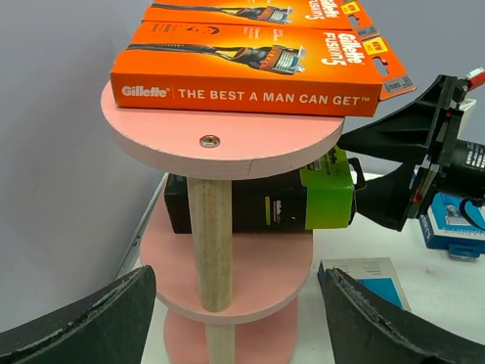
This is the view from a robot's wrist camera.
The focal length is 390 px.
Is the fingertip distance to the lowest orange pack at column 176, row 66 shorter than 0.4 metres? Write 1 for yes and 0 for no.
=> 1
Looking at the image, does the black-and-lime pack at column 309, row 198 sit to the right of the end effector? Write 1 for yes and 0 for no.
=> 1
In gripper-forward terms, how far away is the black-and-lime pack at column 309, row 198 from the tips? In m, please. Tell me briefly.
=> The black-and-lime pack at column 309, row 198 is 0.177 metres ahead.
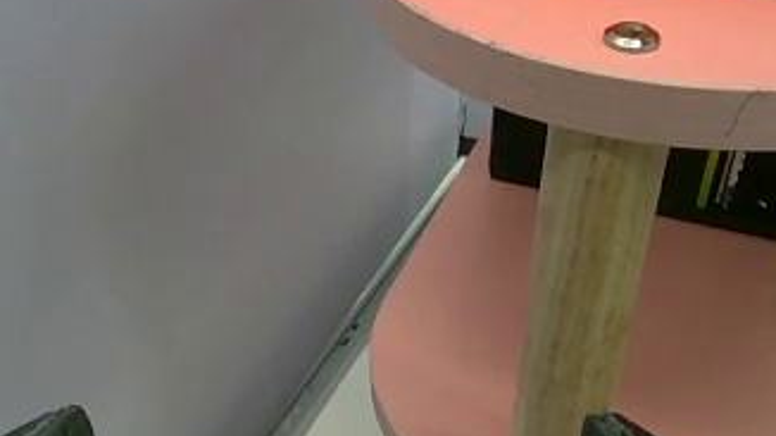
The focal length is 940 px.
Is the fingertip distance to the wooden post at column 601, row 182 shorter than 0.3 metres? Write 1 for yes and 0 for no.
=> 1
